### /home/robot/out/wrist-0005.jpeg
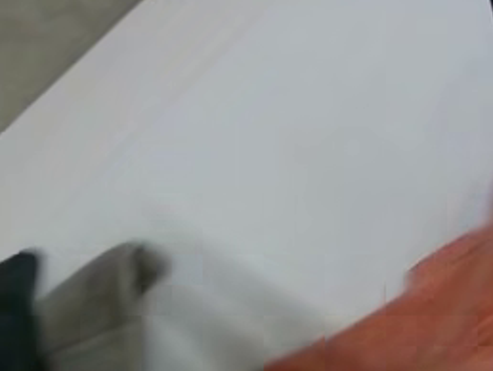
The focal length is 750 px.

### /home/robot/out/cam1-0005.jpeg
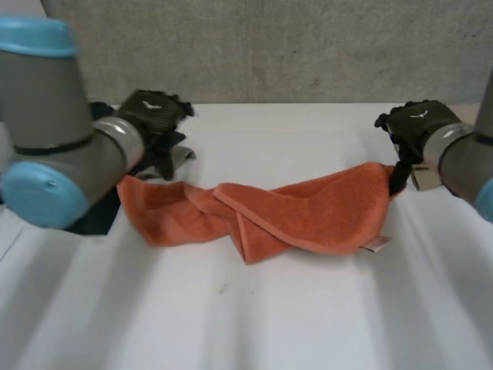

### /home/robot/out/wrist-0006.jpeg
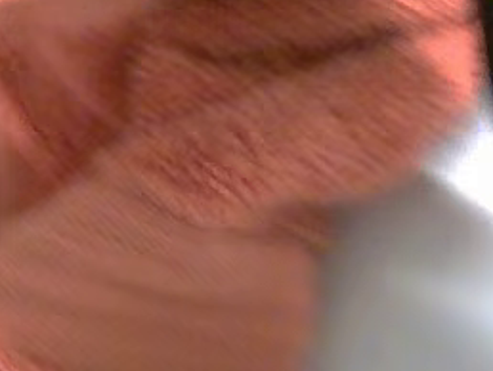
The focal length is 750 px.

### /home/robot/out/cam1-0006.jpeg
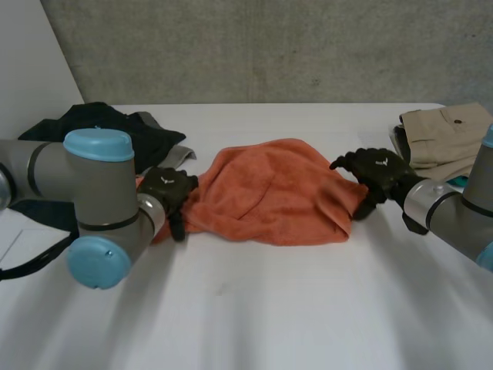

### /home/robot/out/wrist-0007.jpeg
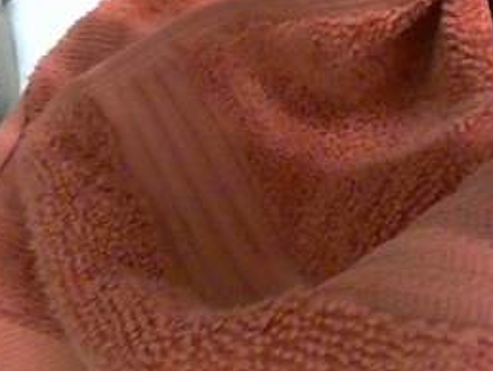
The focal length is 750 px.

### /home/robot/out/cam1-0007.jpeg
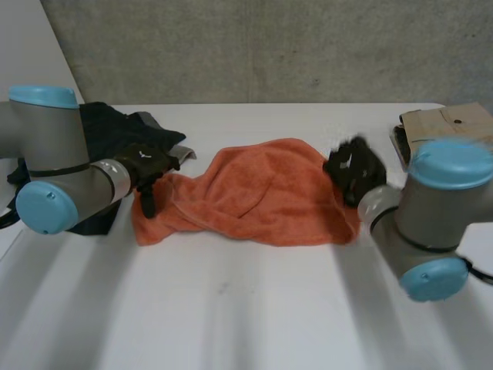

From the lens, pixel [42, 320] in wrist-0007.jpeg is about 18.6cm away.
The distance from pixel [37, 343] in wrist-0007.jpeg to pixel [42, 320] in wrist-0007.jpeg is 0.6cm.
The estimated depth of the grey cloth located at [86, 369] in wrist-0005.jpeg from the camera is 35.9cm.
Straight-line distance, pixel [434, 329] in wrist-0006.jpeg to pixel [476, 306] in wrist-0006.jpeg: 0.8cm.
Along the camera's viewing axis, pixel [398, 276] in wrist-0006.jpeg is 14.3cm out.
